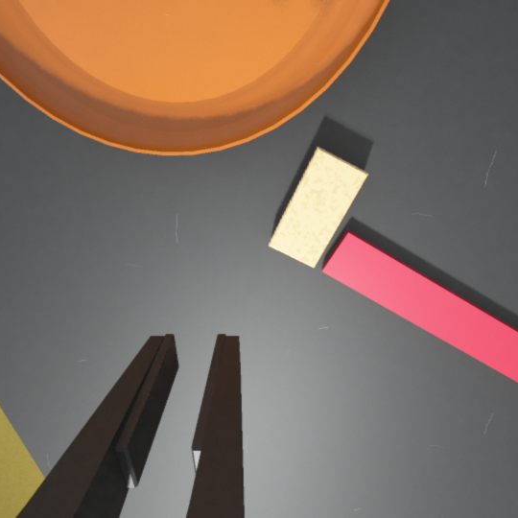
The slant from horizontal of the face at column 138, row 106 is 19 degrees.
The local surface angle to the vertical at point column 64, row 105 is 52 degrees.
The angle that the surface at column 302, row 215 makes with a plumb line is 90 degrees.
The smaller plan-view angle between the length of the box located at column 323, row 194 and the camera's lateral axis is 65 degrees.
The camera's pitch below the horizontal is 68 degrees.
